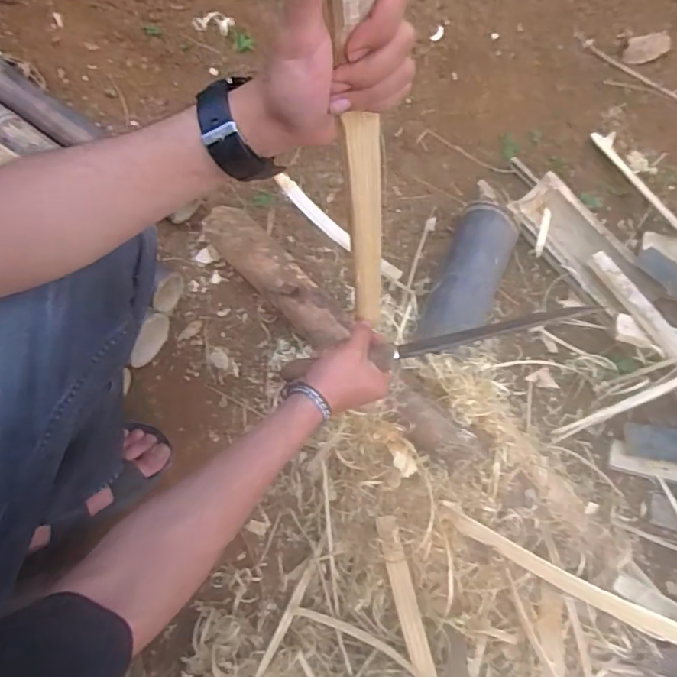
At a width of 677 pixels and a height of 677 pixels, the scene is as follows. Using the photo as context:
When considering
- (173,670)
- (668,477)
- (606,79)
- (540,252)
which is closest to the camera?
(173,670)

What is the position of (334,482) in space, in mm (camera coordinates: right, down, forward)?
(-6, 189, 737)

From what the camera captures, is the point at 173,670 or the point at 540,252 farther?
the point at 540,252

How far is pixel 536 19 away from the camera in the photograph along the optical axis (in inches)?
40.34

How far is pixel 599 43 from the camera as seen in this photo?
100.4 centimetres

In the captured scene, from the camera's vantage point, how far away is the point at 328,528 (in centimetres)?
71.5

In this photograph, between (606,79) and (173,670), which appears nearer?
(173,670)

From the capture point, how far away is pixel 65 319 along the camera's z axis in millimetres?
442

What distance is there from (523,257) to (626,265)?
0.14m

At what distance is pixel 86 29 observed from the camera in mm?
976

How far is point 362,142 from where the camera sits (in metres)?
0.38

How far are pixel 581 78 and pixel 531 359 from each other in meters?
0.53

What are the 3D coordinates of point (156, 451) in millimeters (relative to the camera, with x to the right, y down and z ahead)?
(-233, 145, 717)

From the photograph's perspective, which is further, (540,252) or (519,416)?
(540,252)

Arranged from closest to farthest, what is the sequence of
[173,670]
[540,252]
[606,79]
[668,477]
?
[173,670] < [668,477] < [540,252] < [606,79]

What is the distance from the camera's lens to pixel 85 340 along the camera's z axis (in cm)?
45.8

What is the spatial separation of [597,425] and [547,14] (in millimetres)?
758

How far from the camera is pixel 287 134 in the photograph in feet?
1.11

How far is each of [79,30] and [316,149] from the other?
0.47m

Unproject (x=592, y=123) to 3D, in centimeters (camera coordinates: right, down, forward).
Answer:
(43.2, -36.5, 95.2)

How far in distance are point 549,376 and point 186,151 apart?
2.053 feet

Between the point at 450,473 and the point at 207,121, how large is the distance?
0.52 m

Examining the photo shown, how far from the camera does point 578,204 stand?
2.819ft
